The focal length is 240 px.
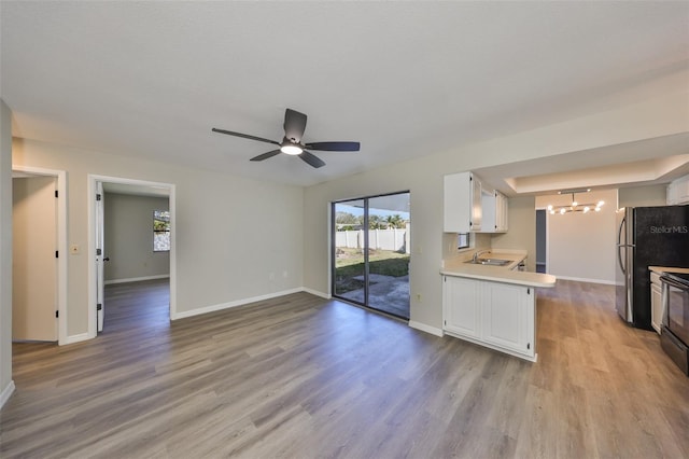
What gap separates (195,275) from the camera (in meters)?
4.11

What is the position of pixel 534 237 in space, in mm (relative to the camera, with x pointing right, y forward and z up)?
(4267, 5488, -181)

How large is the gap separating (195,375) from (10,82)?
8.94 feet

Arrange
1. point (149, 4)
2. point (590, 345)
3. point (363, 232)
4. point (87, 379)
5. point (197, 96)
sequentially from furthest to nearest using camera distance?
1. point (363, 232)
2. point (590, 345)
3. point (87, 379)
4. point (197, 96)
5. point (149, 4)

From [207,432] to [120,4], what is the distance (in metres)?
2.56

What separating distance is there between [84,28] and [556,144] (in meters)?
3.63

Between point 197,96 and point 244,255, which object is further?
point 244,255

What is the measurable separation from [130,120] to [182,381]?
2.53m

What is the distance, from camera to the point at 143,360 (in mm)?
2654

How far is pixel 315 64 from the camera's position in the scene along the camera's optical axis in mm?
1568

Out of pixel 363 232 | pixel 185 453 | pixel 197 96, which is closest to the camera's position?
pixel 185 453

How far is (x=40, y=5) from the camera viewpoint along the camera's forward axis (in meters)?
1.18

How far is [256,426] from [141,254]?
7400 millimetres

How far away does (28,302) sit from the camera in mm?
3008

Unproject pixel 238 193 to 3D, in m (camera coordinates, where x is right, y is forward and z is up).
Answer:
(-2.00, 4.61, 0.68)

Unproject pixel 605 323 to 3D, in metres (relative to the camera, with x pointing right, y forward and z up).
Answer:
(3.86, 3.62, -1.39)

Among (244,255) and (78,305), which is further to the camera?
(244,255)

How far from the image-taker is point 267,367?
252 cm

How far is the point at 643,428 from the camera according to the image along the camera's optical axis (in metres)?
1.72

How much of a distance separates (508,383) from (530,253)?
4284 mm

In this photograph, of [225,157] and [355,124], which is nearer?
[355,124]

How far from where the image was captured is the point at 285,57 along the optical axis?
1.51 metres

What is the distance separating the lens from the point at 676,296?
267 cm
